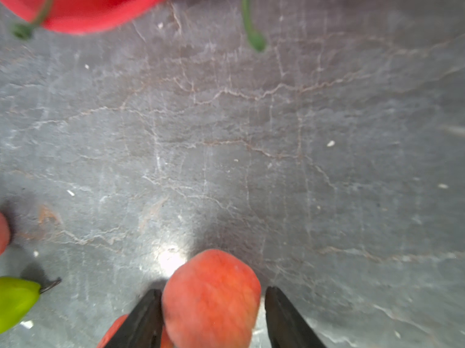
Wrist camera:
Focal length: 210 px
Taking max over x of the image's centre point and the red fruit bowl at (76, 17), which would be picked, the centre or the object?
The centre
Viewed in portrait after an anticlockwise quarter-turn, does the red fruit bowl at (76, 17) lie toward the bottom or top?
Bottom
